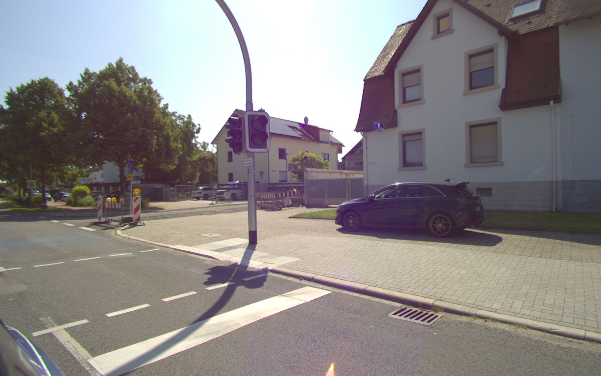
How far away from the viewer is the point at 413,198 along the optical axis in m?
8.93

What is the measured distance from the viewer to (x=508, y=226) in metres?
9.38

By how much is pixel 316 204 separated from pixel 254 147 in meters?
15.1

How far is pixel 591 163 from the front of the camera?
38.4 feet

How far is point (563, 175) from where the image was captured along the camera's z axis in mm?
12281

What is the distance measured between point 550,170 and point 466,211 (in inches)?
276

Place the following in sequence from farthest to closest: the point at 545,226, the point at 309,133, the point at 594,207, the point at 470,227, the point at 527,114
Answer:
the point at 309,133 → the point at 527,114 → the point at 594,207 → the point at 545,226 → the point at 470,227

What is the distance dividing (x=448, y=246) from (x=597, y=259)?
246cm

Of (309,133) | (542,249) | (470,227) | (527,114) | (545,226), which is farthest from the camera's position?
(309,133)

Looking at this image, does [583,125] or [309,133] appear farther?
[309,133]

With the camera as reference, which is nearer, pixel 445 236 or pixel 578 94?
pixel 445 236

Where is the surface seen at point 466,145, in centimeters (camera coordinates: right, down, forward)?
(729, -182, 1469)

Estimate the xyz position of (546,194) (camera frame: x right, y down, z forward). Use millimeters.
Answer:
(9348, 233, 12627)

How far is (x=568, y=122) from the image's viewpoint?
12151 mm

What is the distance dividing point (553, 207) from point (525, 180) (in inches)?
53.3

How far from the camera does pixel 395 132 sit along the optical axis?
1712cm

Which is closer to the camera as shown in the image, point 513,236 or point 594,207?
point 513,236

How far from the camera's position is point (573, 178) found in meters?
12.1

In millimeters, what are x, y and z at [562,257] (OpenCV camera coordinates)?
(4808, 1237, 6094)

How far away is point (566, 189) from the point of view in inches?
481

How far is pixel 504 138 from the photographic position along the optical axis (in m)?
13.6

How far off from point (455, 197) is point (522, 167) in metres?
6.95

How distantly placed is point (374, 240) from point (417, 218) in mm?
1329
